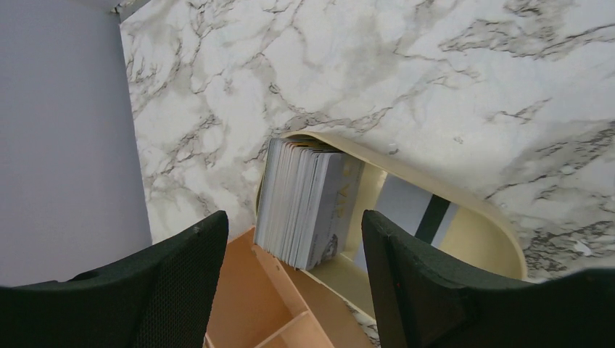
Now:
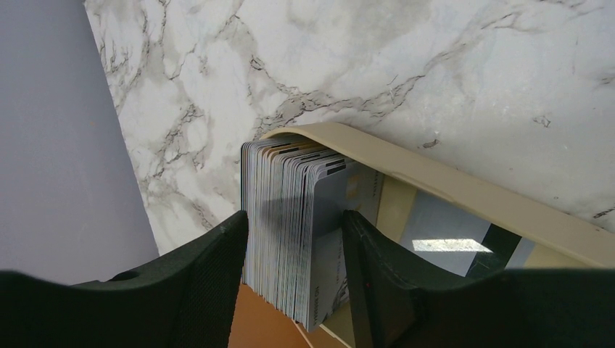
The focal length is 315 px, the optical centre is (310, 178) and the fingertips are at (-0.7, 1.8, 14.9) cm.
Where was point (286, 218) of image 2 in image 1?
[297, 188]
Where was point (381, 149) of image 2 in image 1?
[363, 150]
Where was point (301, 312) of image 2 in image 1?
[300, 261]
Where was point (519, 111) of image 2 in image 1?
[446, 133]
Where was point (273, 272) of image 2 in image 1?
[281, 233]
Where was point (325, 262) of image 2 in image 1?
[322, 222]
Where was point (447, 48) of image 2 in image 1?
[407, 92]
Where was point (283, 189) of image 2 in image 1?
[299, 170]
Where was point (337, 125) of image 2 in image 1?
[332, 134]
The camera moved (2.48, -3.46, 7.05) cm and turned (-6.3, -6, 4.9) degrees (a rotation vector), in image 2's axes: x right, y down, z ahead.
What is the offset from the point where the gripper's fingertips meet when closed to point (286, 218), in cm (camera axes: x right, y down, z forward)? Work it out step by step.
In image 1: (297, 188)
Lens distortion: small
Corrected for the turn = (297, 188) rotated by (6.3, 6, -4.9) degrees = (329, 153)
Shift in y = 153 - 218 = -65 px
Pixels from centre = 153 - 178 = -25 px
Depth = (focal length · move down - pixels from centre · move ahead) / shift = (315 · (-3.46) - (-25) · 7.05) / (-65) = (-1089.9 - (-176.25)) / (-65) = -913.65 / (-65) = 14.1 cm
Right of the camera = (x - centre x) · depth / focal length = (286 - 310) · 14.1 / 315 = -1.1 cm
Down from the camera = (y - centre y) · depth / focal length = (218 - 178) · 14.1 / 315 = 1.8 cm
Offset = (right, down, depth) - fingertips = (-1.1, 1.8, 14.1) - (-0.7, 1.8, 14.9) = (-0.4, 0.0, -0.8) cm
Is that point where the fingertips would close? yes
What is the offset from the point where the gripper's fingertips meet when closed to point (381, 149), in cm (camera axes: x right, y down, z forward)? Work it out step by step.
In image 1: (363, 150)
Lens distortion: small
Corrected for the turn = (363, 150) rotated by (6.3, 6, -4.9) degrees = (395, 107)
Shift in y = 107 - 149 = -42 px
Pixels from centre = 107 - 178 = -71 px
Depth = (focal length · move down - pixels from centre · move ahead) / shift = (315 · (-3.46) - (-71) · 7.05) / (-42) = (-1089.9 - (-500.55)) / (-42) = -589.35 / (-42) = 14.0 cm
Right of the camera = (x - centre x) · depth / focal length = (381 - 310) · 14.0 / 315 = 3.2 cm
Down from the camera = (y - centre y) · depth / focal length = (149 - 178) · 14.0 / 315 = -1.3 cm
Offset = (right, down, depth) - fingertips = (3.2, -1.3, 14.0) - (-0.7, 1.8, 14.9) = (3.9, -3.1, -0.9) cm
Is that point where the fingertips would close? no
